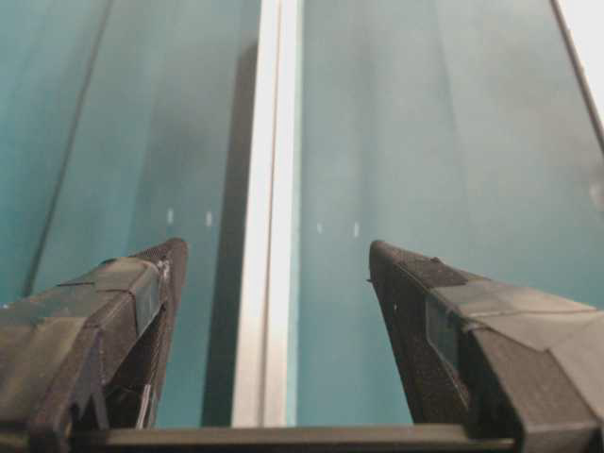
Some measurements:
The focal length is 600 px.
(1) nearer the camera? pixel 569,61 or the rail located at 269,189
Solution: The rail located at 269,189
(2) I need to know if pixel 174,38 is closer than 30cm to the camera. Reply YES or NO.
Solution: NO
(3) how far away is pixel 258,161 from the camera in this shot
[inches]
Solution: 19.1in
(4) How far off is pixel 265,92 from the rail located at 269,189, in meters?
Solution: 0.109m
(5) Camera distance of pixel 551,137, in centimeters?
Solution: 56.5cm
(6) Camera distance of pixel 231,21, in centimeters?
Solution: 62.4cm
